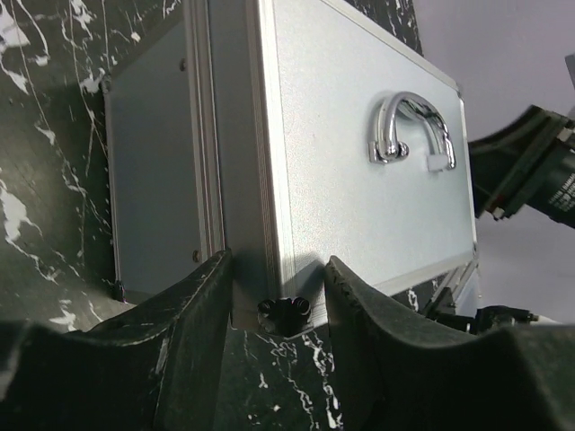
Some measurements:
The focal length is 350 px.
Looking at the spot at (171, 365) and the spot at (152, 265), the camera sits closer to the spot at (171, 365).
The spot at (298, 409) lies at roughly 36.1 cm from the camera.
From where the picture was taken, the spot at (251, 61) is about 13.5 cm away.
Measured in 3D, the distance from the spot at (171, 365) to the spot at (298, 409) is 34.0 cm.
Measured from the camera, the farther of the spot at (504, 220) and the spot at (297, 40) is the spot at (504, 220).
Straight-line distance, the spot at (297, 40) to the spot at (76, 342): 14.3 cm.
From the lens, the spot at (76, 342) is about 4.1 cm away.
